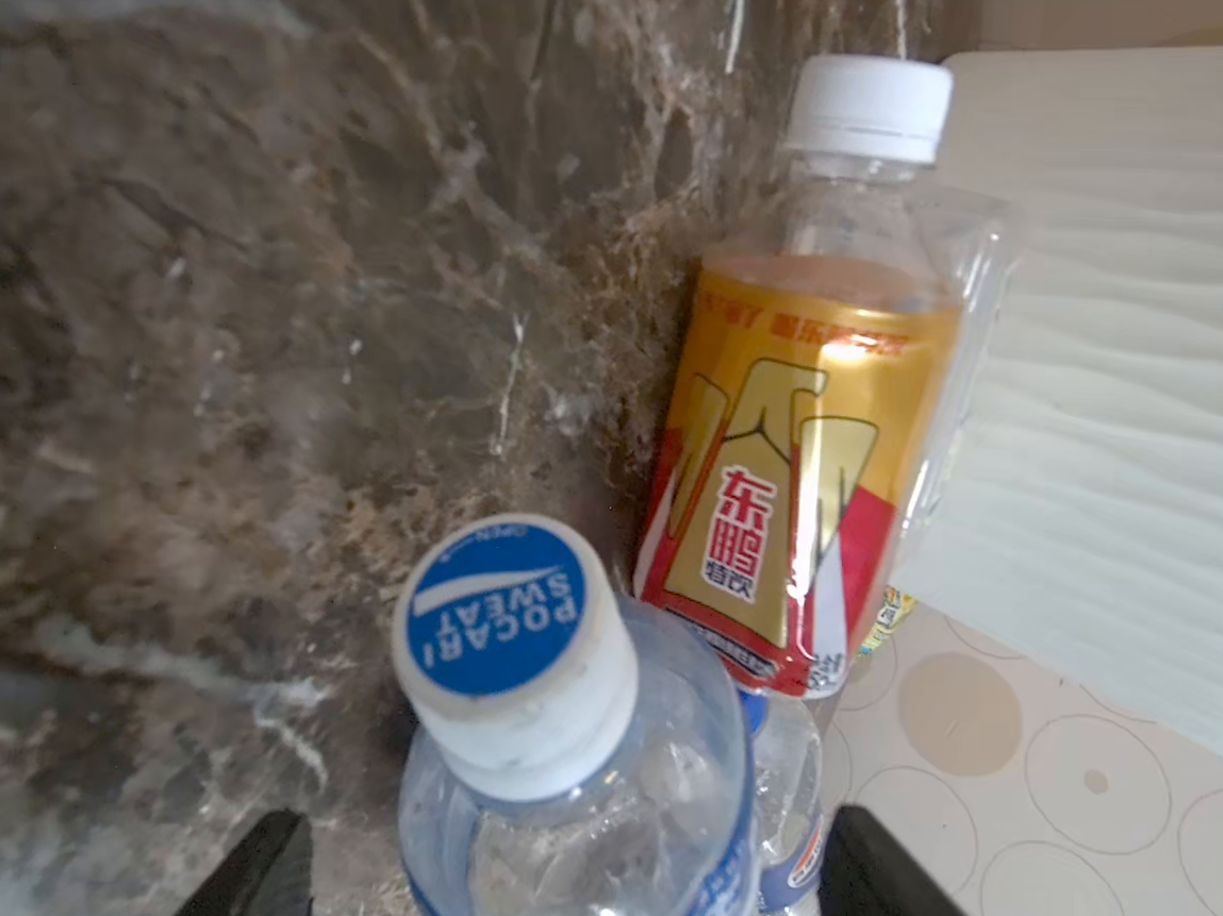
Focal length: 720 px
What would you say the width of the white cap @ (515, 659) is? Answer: 2.8 cm wide.
